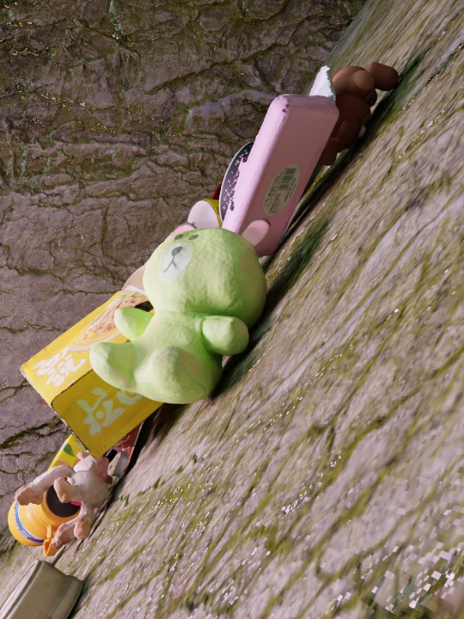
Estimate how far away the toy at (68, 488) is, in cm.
84.7
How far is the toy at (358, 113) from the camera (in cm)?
85.9
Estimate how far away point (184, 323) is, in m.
0.66
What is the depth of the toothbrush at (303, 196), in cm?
99.9
